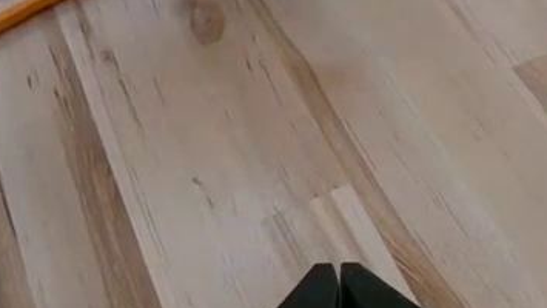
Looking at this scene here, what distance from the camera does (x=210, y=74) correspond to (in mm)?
238

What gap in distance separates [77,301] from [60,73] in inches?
4.34

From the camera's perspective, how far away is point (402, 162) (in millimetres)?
210

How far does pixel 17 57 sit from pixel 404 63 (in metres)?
0.184

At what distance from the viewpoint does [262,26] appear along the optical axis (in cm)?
25.0

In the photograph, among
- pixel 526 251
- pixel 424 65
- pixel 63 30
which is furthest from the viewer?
pixel 63 30

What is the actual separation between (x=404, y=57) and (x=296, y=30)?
53mm

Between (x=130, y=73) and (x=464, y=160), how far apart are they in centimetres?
15.6

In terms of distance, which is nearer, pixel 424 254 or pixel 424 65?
pixel 424 254

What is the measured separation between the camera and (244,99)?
0.230m

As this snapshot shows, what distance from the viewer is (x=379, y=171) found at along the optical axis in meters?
0.209

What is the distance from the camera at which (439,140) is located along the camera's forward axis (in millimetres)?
214

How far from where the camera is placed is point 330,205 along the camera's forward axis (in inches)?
7.99

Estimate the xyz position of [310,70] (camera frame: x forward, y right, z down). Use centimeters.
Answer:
(23.6, 1.7, -3.8)

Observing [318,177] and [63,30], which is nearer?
[318,177]

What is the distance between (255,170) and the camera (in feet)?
0.699

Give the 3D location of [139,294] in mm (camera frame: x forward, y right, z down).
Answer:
(191, -51, 54)

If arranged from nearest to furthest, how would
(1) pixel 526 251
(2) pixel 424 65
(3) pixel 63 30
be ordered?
(1) pixel 526 251, (2) pixel 424 65, (3) pixel 63 30

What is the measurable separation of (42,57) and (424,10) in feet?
0.610

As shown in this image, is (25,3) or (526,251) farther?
(25,3)

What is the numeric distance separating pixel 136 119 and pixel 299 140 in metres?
0.074

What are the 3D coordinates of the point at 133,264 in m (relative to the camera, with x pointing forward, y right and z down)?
(0.197, -0.055, 0.044)

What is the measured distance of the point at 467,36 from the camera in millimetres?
240
